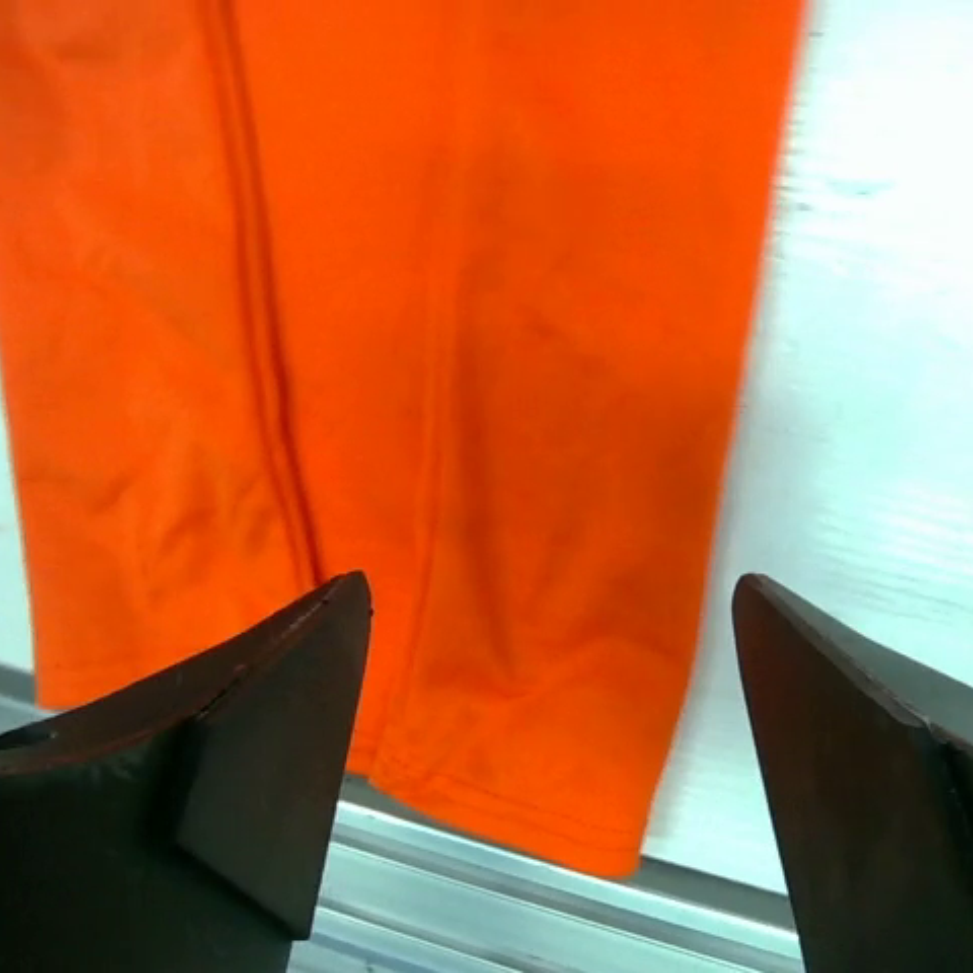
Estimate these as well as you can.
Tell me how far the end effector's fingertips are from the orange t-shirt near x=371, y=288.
5.3 in

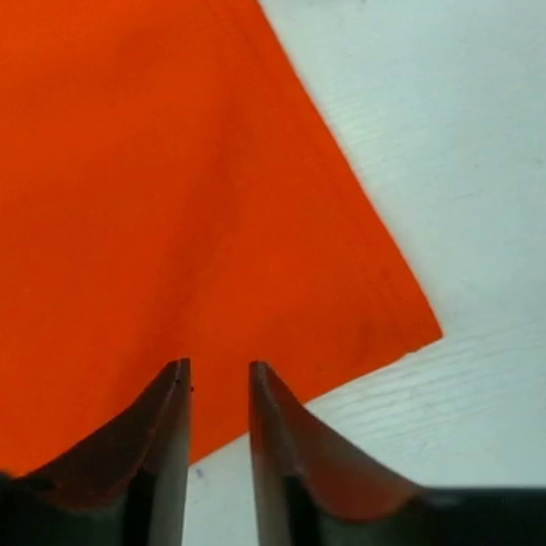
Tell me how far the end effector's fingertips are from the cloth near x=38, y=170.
5.9 in

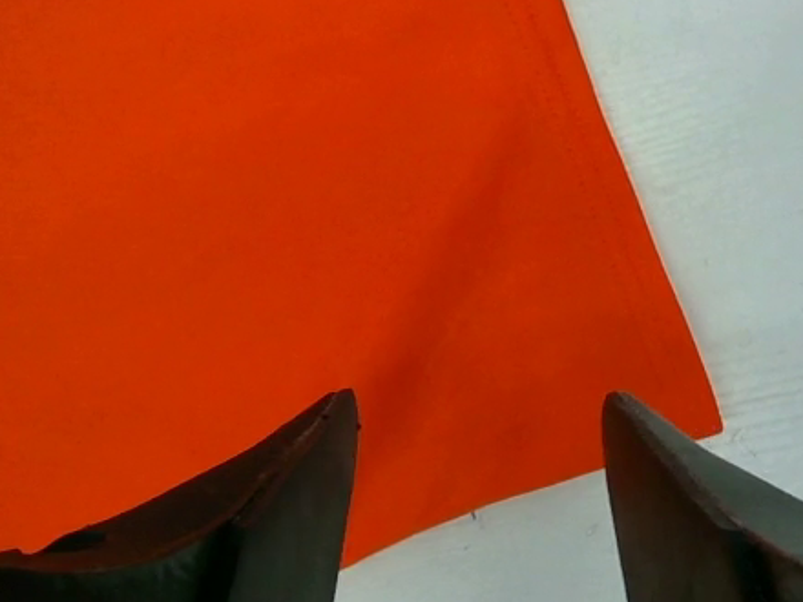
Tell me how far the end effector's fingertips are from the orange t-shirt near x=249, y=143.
6.3 in

